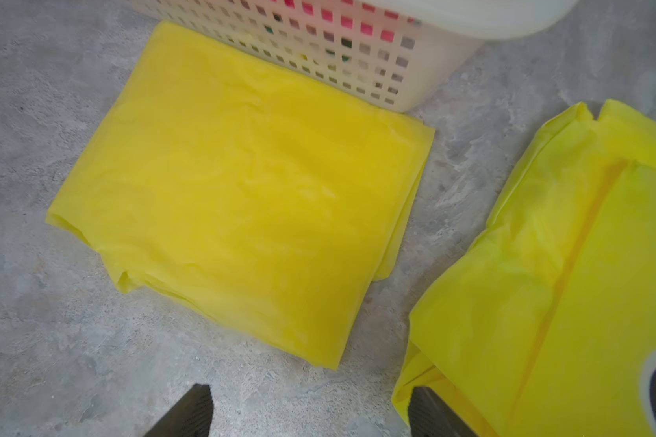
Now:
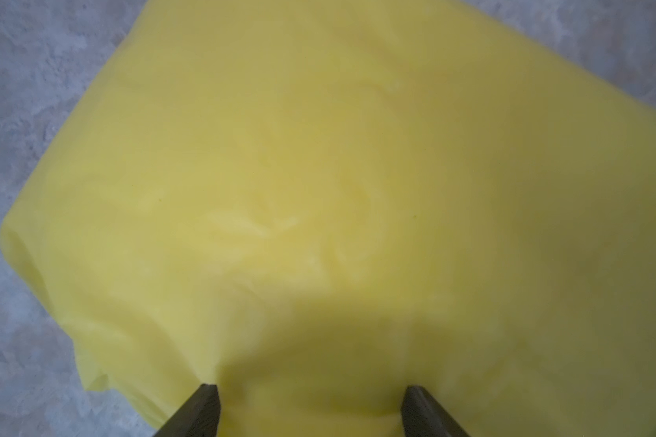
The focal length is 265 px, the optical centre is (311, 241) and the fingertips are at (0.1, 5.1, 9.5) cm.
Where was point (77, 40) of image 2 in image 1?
[80, 124]
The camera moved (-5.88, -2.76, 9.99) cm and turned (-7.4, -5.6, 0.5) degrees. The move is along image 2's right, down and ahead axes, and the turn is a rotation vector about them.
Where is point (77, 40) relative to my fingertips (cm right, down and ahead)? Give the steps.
Same point in image 1: (80, 124)
Lens distortion: small
Corrected for the turn = (80, 124) rotated by (7.4, 5.6, -0.5) degrees = (108, 94)
Shift in y = 94 − 40 = 54 px
Pixels from centre = 94 − 241 = -147 px
Depth = (focal length × move down − pixels from centre × move ahead) ÷ shift = (265 × (-2.76) − (-147) × 9.99) ÷ 54 = (-731.4 − (-1468.53)) ÷ 54 = 737.13 ÷ 54 = 13.7 cm
Right of the camera ≈ -12.1 cm
Down from the camera ≈ -9.8 cm
From the fingertips = (right, down, depth) − fingertips = (-12.1, -9.8, 13.7) − (0.1, 5.1, 9.5) = (-12.2, -14.9, 4.2) cm
Is that point where the fingertips would close? no
